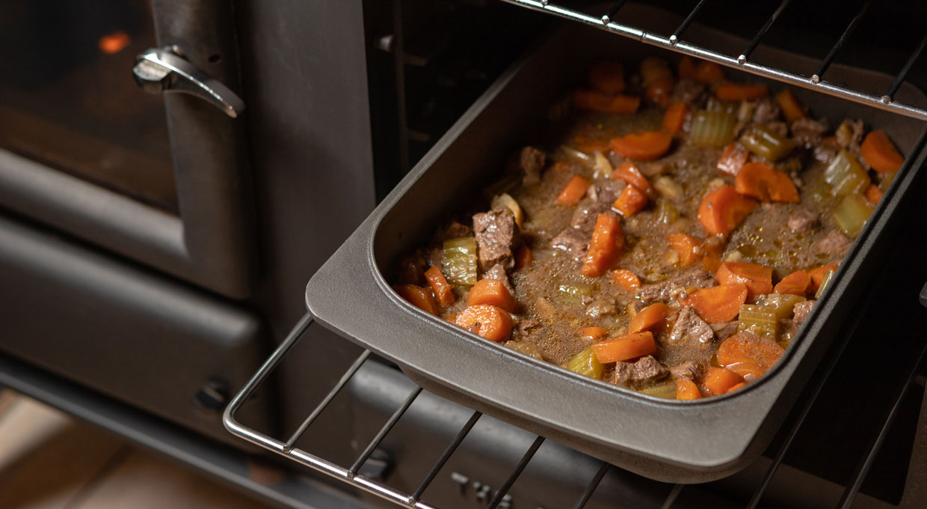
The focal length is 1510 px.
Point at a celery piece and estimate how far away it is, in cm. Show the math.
Position in the image: (765, 143)
Opposite edges: (741, 135), (791, 150)
Size in the image = sqrt((791 - 741)**2 + (150 - 135)**2) = 52 px
True size ~ 3.6 cm
Distance = focal length * true size / size in the image = 1510 * 3.6 / 52 = 104.5 cm
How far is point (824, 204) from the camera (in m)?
1.026
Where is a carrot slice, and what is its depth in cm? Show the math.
Position in the image: (605, 101)
Opposite edges: (573, 97), (640, 105)
Size in the image = sqrt((640 - 573)**2 + (105 - 97)**2) = 67 px
True size ~ 4.9 cm
Distance = focal length * true size / size in the image = 1510 * 4.9 / 67 = 110.4 cm
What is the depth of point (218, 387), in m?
1.212
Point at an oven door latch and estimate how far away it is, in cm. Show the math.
Position in the image: (182, 79)
Opposite edges: (135, 58), (244, 106)
Size in the image = sqrt((244 - 135)**2 + (106 - 58)**2) = 119 px
True size ~ 7.9 cm
Distance = focal length * true size / size in the image = 1510 * 7.9 / 119 = 100.2 cm
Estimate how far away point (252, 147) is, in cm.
108.1
